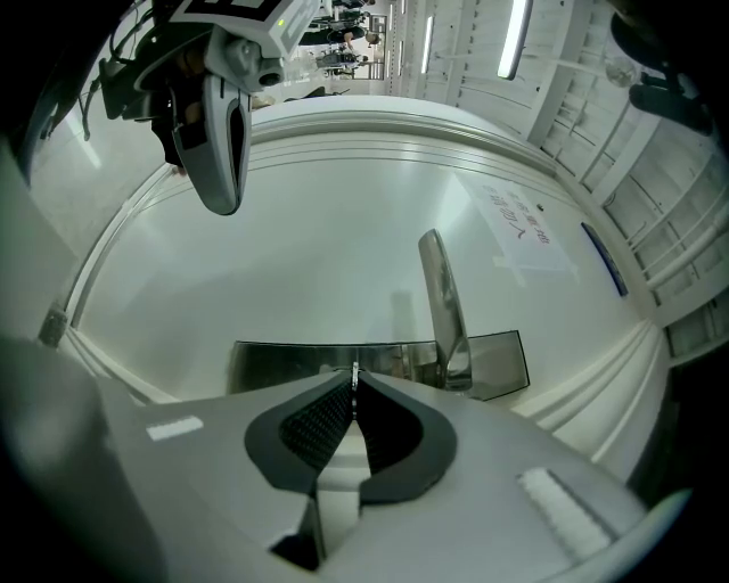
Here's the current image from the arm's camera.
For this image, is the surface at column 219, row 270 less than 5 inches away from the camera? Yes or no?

no

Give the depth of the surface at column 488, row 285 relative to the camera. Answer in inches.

about 7.9 inches

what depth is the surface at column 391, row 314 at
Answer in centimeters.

about 18.3 centimeters

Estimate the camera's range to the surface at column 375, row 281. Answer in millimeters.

about 202 millimeters

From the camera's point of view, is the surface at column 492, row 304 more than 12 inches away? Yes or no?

no

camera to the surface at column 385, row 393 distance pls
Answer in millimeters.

about 73 millimeters

